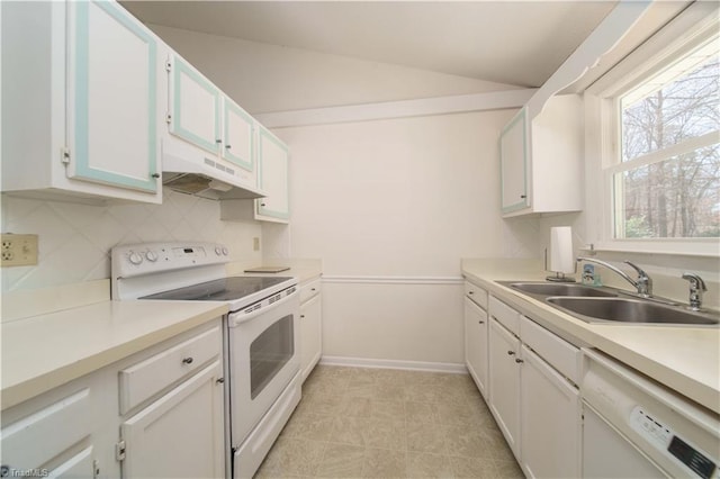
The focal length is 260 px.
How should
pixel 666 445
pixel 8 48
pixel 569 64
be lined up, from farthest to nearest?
pixel 569 64 → pixel 8 48 → pixel 666 445

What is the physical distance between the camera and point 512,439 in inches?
51.0

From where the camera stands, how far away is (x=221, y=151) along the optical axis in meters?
1.59

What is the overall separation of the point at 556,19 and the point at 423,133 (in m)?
1.06

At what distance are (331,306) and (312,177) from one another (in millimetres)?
1265

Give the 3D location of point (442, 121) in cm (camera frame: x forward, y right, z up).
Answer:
(232, 74, 106)

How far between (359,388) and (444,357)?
812 millimetres

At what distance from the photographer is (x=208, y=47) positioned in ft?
7.79

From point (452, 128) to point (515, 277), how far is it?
138 cm

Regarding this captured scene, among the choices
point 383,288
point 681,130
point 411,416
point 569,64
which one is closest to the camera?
point 681,130

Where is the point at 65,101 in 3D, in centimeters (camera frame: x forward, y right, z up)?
(82, -94, 44)

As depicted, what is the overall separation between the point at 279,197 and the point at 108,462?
74.2 inches

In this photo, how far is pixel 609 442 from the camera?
2.35 feet

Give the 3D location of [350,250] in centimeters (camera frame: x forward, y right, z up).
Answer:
(246, -9, -10)

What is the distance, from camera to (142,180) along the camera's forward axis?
1.07m

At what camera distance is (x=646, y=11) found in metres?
1.00

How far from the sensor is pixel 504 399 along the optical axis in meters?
1.41

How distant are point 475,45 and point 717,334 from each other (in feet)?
6.56

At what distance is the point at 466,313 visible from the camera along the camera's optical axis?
2.20m

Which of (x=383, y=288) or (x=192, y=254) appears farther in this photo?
(x=383, y=288)

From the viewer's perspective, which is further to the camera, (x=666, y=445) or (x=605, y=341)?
(x=605, y=341)

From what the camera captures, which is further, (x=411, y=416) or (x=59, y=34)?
(x=411, y=416)

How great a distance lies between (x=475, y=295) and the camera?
1938 millimetres
